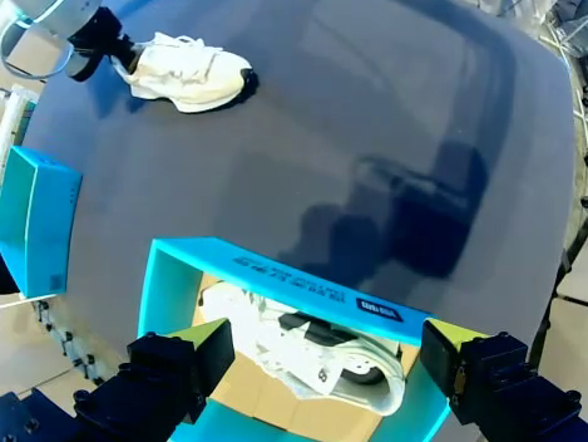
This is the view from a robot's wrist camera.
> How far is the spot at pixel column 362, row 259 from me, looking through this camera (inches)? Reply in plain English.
The spot at pixel column 362, row 259 has a depth from the camera of 14.3 inches.
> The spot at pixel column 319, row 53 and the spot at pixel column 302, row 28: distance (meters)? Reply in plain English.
The straight-line distance between the spot at pixel column 319, row 53 and the spot at pixel column 302, row 28 is 0.075 meters.
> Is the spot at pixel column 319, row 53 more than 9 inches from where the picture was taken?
yes
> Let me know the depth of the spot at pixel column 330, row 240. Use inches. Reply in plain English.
The distance from the camera to the spot at pixel column 330, row 240 is 14.6 inches.
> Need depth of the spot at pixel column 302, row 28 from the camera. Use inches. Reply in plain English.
In camera coordinates, the spot at pixel column 302, row 28 has a depth of 15.6 inches.
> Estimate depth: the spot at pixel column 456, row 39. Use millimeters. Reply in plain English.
The spot at pixel column 456, row 39 is at a depth of 345 millimeters.
